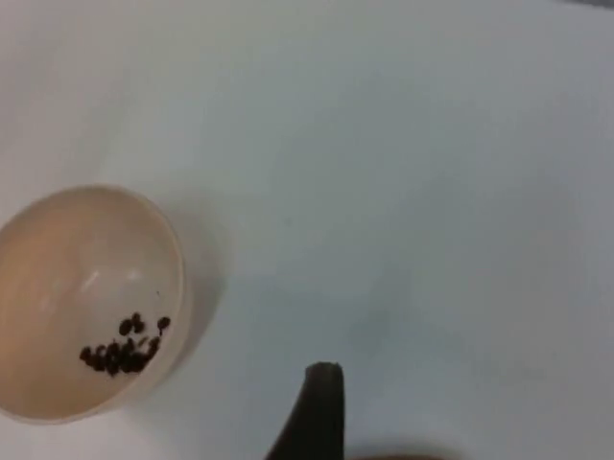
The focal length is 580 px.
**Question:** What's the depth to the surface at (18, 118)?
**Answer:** From the lens, the surface at (18, 118) is about 48.7 centimetres away.

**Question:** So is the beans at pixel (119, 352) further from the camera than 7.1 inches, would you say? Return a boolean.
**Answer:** True

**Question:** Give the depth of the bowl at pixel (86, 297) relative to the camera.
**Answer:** From the viewpoint of this photo, the bowl at pixel (86, 297) is 40.9 centimetres away.

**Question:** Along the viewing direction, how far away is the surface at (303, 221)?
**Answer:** Measured from the camera, the surface at (303, 221) is 40.4 centimetres away.

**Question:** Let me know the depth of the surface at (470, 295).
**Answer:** The depth of the surface at (470, 295) is 36.4 centimetres.

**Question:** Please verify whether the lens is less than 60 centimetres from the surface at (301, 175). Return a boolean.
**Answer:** True

